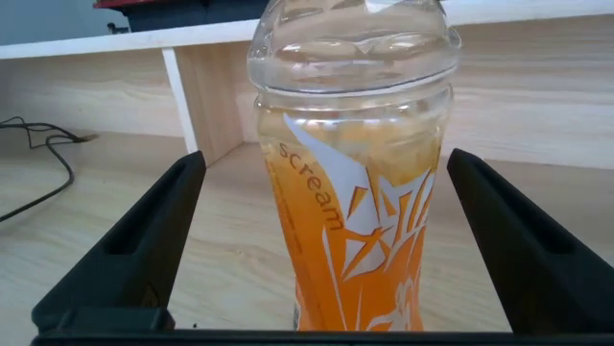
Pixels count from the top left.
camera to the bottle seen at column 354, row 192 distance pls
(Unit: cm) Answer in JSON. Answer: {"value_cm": 8.6}
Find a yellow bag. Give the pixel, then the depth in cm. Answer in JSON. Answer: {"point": null, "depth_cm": null}
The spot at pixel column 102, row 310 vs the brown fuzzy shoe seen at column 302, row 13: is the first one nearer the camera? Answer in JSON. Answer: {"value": null}
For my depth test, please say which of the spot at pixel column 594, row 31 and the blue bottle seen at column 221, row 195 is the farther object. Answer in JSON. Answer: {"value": null}
